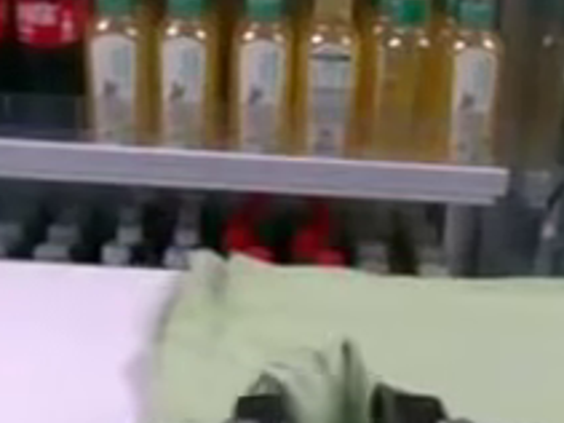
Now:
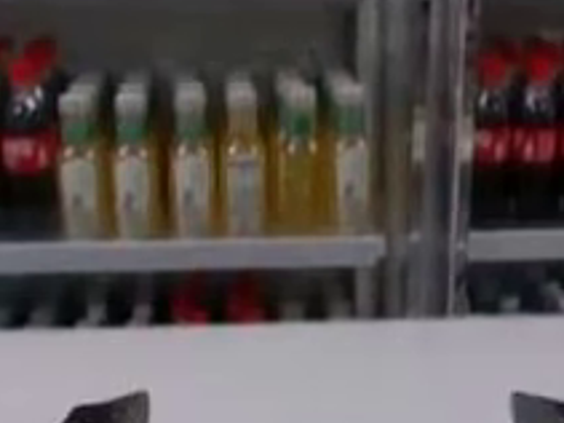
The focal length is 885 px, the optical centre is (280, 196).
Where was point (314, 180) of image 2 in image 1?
[421, 87]
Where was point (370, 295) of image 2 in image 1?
[463, 242]
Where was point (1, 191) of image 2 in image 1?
[12, 70]
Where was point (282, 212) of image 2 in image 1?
[375, 126]
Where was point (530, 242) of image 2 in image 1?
out of view
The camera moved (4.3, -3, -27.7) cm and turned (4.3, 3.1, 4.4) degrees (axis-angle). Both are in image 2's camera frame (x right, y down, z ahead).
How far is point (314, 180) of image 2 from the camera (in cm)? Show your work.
Same point in image 1: (421, 87)
Lens distortion: small
Without the rotation = (421, 87) rotated by (-4.3, -3.1, -4.4) degrees = (365, 146)
Shift in x = 365 - 314 = 51 px
Pixels from centre = 365 - 280 = 85 px
Depth = (focal length · move right - pixels from centre · move ahead) / shift = (885 · 4.3 - 85 · (-27.7)) / 51 = (3805.5 - (-2354.5)) / 51 = 6160 / 51 = 120.8 cm
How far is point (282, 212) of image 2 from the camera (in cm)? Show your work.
Same point in image 1: (375, 126)
Lens distortion: small
Without the rotation = (375, 126) rotated by (-4.3, -3.1, -4.4) degrees = (324, 187)
Shift in x = 324 - 282 = 42 px
Pixels from centre = 324 - 280 = 44 px
Depth = (focal length · move right - pixels from centre · move ahead) / shift = (885 · 4.3 - 44 · (-27.7)) / 42 = (3805.5 - (-1218.8)) / 42 = 5024.3 / 42 = 119.6 cm
